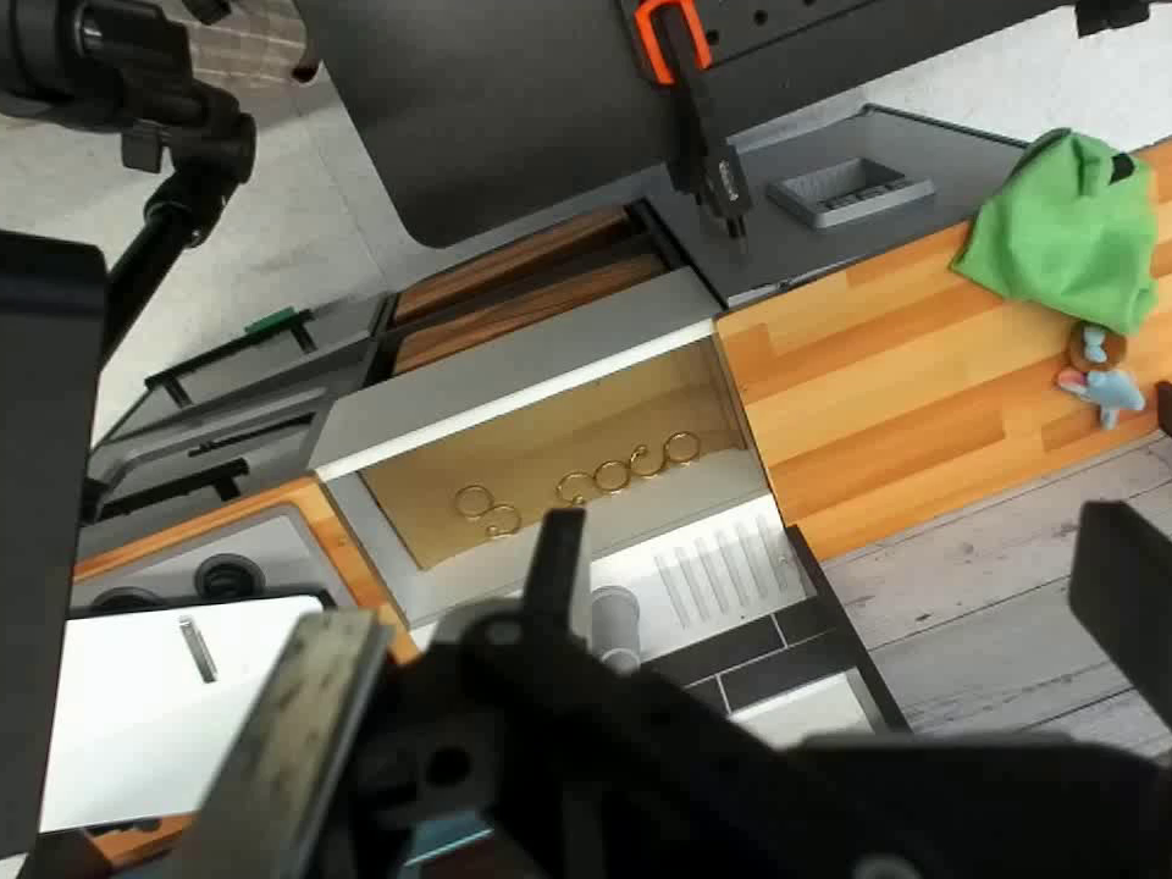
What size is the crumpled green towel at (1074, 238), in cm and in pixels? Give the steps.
True size: about 13.9 cm
Opposite edges: (1042, 306), (1117, 150)
Size in the image = sqrt((1117 - 1042)^2 + (306 - 150)^2) = 173 px
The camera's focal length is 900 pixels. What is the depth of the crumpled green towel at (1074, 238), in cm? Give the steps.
Depth = focal length * true size / size in the image = 900 * 13.9 / 173 = 72.3 cm
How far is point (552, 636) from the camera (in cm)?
11.7
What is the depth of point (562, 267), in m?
1.066
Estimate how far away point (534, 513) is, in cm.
86.1
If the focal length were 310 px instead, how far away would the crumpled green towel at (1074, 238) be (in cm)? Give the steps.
Depth = focal length * true size / size in the image = 310 * 13.9 / 173 = 24.9 cm
